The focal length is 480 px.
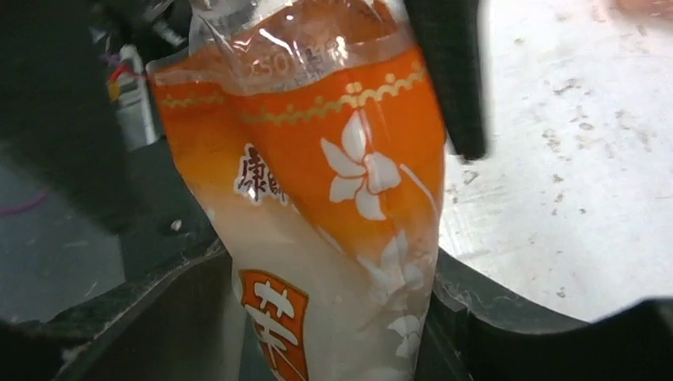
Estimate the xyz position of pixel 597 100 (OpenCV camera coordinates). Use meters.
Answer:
(0.231, -0.080, 0.421)

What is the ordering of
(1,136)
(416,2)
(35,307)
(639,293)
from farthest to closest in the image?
(35,307), (639,293), (1,136), (416,2)

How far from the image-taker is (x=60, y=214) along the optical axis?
449 mm

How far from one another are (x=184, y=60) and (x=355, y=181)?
3.8cm

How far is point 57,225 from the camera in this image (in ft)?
1.465

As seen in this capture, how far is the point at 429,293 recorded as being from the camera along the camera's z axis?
0.087 metres

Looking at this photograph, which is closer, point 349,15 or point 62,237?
point 349,15

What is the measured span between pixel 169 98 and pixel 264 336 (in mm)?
51

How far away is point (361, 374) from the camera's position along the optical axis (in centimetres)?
9.2

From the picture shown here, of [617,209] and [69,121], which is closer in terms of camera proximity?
[69,121]

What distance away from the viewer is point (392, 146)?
2.88 inches

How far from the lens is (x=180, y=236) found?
0.424 m

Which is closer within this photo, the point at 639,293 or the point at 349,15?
the point at 349,15

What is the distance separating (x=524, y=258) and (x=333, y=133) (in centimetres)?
36.3

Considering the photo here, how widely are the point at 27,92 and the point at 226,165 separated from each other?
0.189 feet

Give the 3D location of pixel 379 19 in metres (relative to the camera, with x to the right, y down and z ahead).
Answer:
(0.007, -0.027, 0.074)

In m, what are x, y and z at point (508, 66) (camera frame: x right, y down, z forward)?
(0.160, -0.115, 0.439)

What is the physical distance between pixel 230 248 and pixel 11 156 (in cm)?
5.5

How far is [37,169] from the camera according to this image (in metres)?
0.105

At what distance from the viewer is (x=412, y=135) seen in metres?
0.075

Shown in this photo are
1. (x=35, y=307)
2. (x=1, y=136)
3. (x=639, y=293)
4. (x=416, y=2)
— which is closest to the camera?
(x=416, y=2)

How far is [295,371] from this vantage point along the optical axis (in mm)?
98

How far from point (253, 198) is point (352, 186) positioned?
0.070ft
